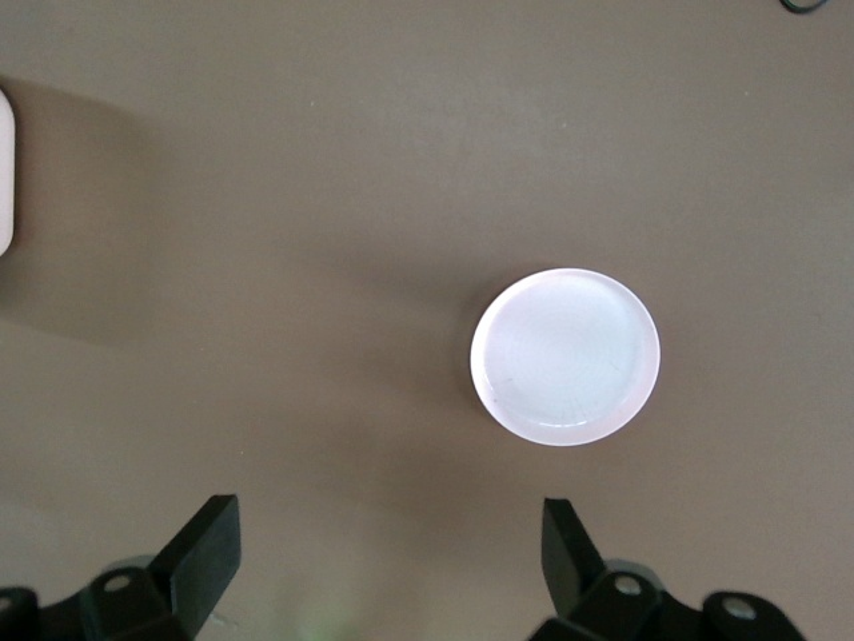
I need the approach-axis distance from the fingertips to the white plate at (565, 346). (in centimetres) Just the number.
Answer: 36.2
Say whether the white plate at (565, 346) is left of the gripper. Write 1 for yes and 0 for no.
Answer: 0
